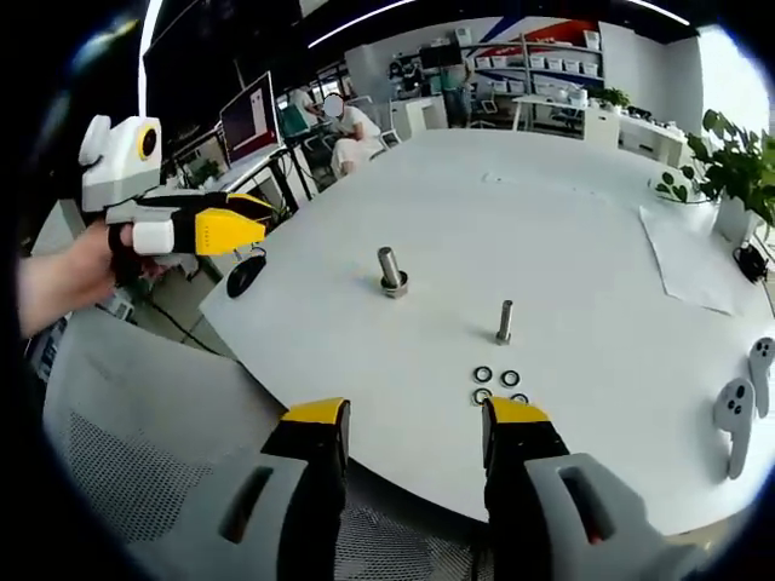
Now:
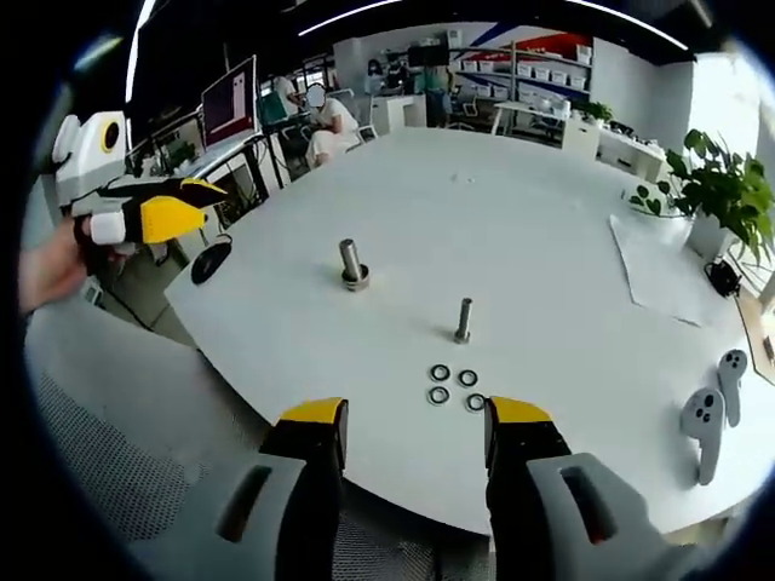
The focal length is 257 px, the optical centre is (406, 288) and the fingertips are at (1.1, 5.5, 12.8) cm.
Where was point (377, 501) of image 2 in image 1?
[418, 501]
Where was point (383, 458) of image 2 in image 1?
[424, 459]
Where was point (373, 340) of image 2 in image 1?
[414, 345]
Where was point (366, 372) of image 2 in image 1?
[407, 376]
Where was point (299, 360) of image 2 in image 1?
[341, 367]
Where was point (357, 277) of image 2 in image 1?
[397, 284]
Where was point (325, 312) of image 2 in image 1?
[365, 320]
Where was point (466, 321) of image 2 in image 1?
[507, 322]
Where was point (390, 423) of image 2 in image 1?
[432, 425]
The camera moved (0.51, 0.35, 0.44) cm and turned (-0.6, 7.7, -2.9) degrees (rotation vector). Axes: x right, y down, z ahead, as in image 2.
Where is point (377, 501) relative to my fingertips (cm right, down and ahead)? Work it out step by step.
In image 1: (418, 501)
Lens distortion: too large to triangulate
Estimated depth ≈ 16.3 cm
Right of the camera ≈ -2.6 cm
Down from the camera ≈ 18.5 cm
Offset = (right, down, depth) - fingertips = (-2.6, 18.5, 16.3) - (1.1, 5.5, 12.8) = (-3.7, 13.0, 3.5) cm
Would the fingertips close on that exact spot? no
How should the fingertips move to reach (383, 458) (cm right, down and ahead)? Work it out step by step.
In image 1: (424, 459)
Lens distortion: too large to triangulate
Estimated depth ≈ 18.6 cm
Right of the camera ≈ -2.0 cm
Down from the camera ≈ 14.7 cm
Offset = (right, down, depth) - fingertips = (-2.0, 14.7, 18.6) - (1.1, 5.5, 12.8) = (-3.1, 9.2, 5.8) cm
Would the fingertips close on that exact spot? no
